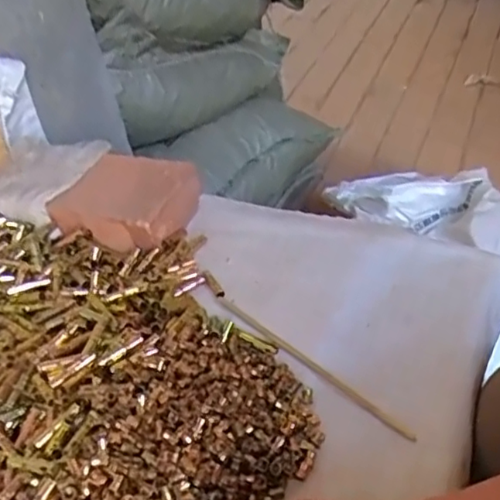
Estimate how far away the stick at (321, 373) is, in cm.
51.2
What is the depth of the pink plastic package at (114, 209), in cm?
65.8
